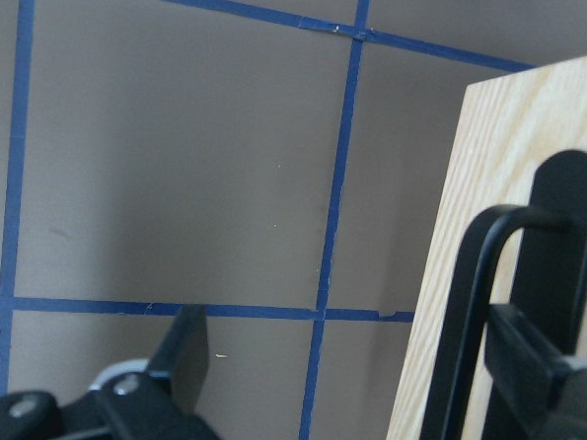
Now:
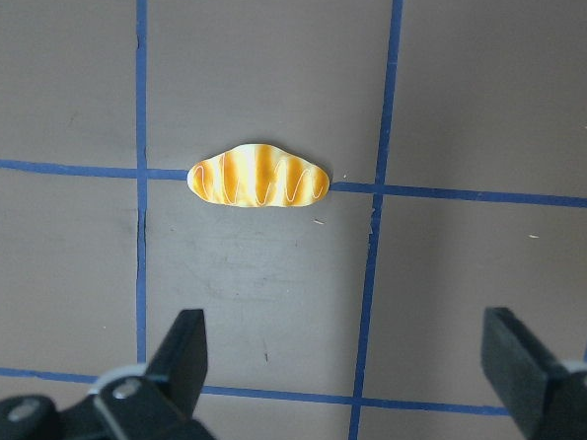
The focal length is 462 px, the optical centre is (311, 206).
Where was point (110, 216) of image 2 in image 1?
out of view
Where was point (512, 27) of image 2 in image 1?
[180, 103]
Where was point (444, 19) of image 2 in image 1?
[90, 85]
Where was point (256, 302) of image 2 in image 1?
out of view
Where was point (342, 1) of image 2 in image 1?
out of view
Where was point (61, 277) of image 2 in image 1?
out of view
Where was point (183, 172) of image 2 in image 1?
out of view
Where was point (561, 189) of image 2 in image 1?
[251, 298]
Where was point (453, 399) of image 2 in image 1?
out of view
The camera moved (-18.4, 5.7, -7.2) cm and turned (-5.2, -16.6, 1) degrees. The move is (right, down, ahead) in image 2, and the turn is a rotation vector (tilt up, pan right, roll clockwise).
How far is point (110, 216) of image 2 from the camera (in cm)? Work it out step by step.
Match in image 1: out of view, so can't triangulate
Depth by eye ≈ 47.9 cm
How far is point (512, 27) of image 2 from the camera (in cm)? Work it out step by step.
Match in image 1: (180, 103)
Lens distortion: small
With the camera's turn undone = (180, 103) rotated by (5.2, 16.6, -1) degrees = (314, 64)
Disparity in x = 314 - 512 = -198 px
Pixels from centre = 314 - 311 = 3 px
Depth = (focal length · move right - pixels from centre · move ahead) / disparity = (462 · (-18.4) - 3 · (-7.2)) / (-198) = (-8500.8 - (-21.6)) / (-198) = -8479.2 / (-198) = 42.8 cm
